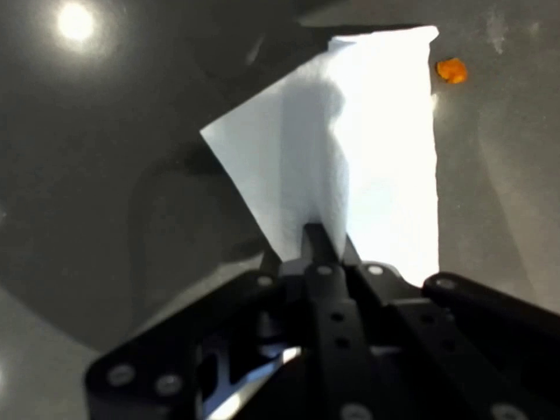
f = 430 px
In this image, the depth of pixel (13,100) is roughly 172 mm.
In this image, the depth of pixel (325,77) is roughly 153 mm.
In this image, the depth of pixel (11,341) is roughly 200 mm.
In this image, the depth of pixel (210,395) is roughly 97 mm.
